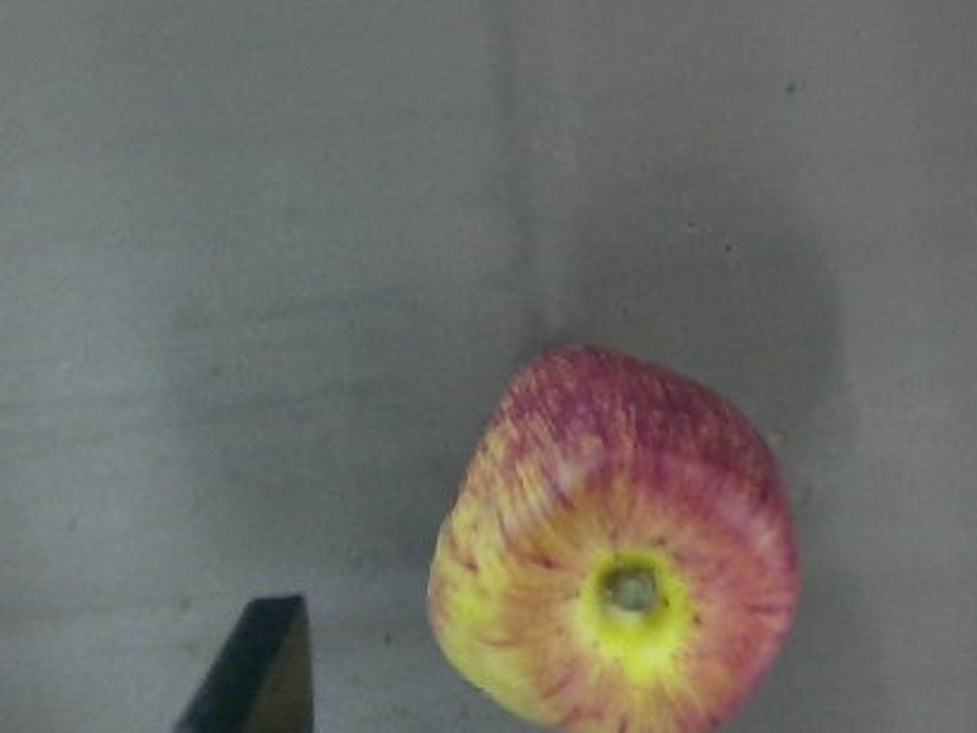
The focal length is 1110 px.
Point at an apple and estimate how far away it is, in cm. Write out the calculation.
Location: (615, 564)
Edge pixels: (549, 723), (700, 385)
Size in pixels = √((700 − 549)² + (723 − 385)²) = 370 px
Real size ≈ 6.4 cm
Depth = focal length × real size / size in pixels = 1110 × 6.4 / 370 = 19.2 cm
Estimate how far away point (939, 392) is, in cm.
24.6
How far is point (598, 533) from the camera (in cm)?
18.5
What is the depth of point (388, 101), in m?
0.243
